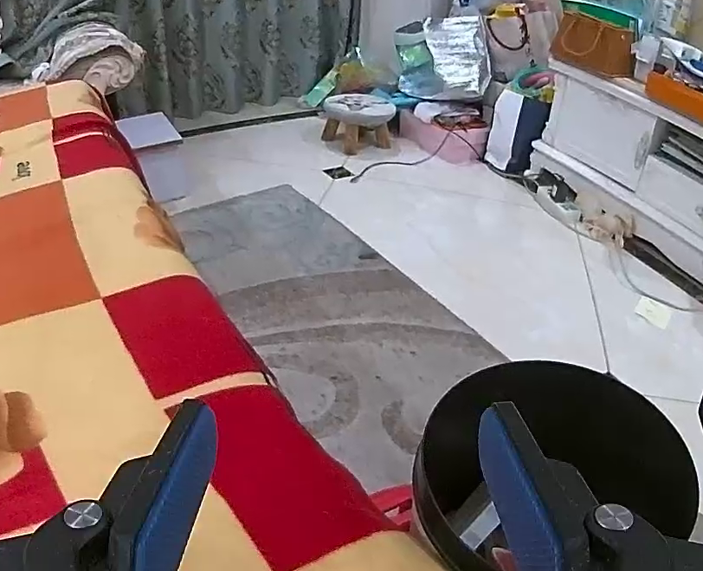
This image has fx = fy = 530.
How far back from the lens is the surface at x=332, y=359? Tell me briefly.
The camera is 1.05 meters from the surface at x=332, y=359.

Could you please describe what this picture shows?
It shows a living room with a colourful checked blanket on the left, a grey patterned rug on a pale tiled floor, a black round bin in front, and a small stool and assorted bags near a curtain at the back.

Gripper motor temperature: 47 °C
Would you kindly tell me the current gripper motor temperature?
The gripper motor temperature is 47 °C.

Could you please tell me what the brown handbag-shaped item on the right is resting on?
The white cabinet

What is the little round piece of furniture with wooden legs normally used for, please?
Sitting on

